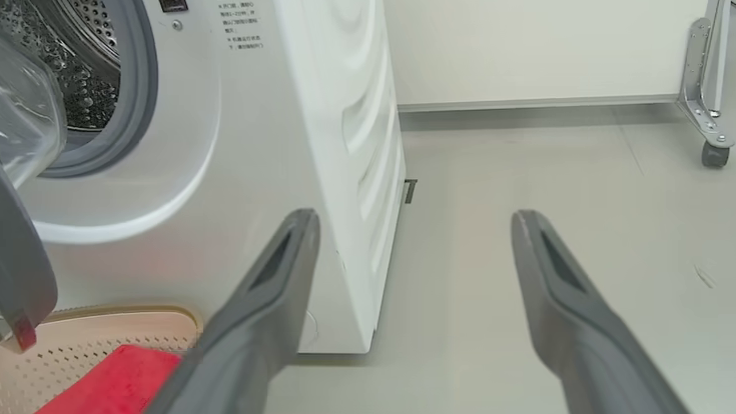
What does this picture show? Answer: A robot's gripper is in front of a white washing machine with its door open, next to a basket with a red cloth in it.
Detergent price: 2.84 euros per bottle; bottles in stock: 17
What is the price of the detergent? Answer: The detergent costs 2.84 euros per bottle.
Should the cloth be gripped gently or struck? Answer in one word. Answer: Gently
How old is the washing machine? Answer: Can't tell from the photo.
What's the camera's distance to the white washing machine located at (295, 71) in cm? Answer: 40.9cm
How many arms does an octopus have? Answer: An octopus has eight arms.
